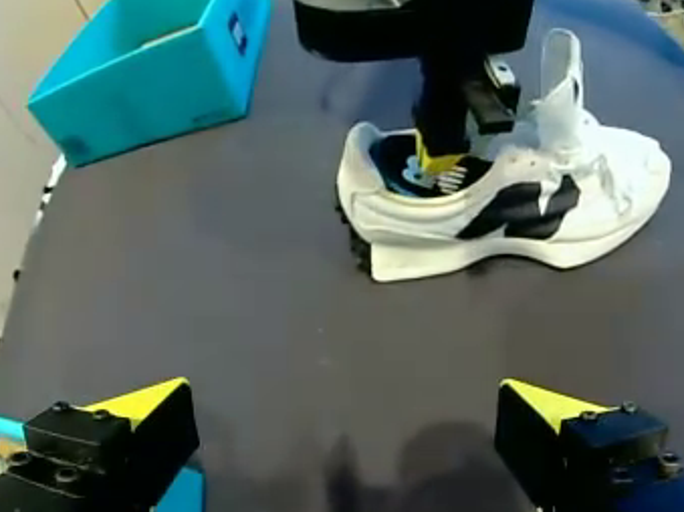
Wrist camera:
measured depth of the spot at 33,396 ... 14.2 inches.
estimated 3D distance, the spot at 680,373 to the spot at 212,367 ... 15.0 inches.
the spot at 656,184 z distance from camera ... 11.0 inches.
